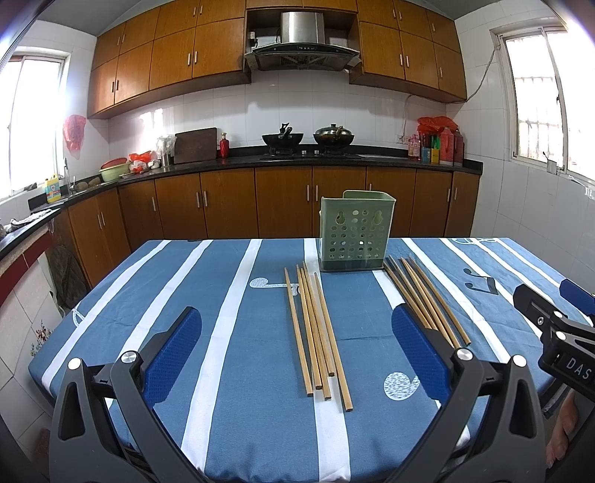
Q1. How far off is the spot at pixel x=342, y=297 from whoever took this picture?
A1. 0.36 metres.

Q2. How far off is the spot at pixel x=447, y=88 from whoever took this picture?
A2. 1.40 metres.

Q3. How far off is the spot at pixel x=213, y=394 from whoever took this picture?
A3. 0.20 metres.

